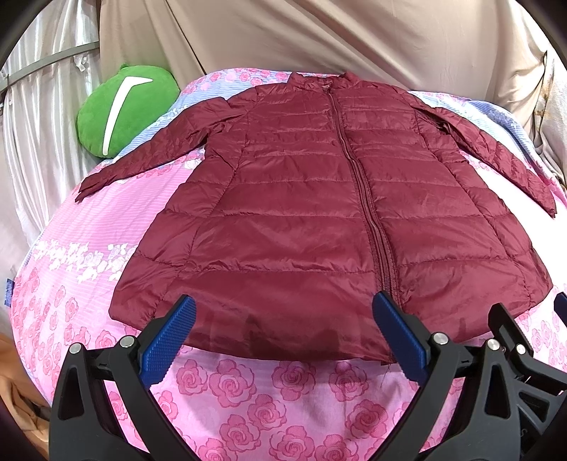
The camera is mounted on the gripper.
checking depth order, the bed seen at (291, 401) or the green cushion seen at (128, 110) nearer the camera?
The bed
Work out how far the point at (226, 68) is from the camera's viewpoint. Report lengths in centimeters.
51.8 cm
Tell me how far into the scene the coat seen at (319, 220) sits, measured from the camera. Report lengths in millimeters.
201 mm
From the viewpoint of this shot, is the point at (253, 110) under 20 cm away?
No
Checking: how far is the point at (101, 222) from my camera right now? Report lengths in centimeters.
27.7 cm
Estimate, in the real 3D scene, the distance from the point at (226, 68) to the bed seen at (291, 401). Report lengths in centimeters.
75.2 cm
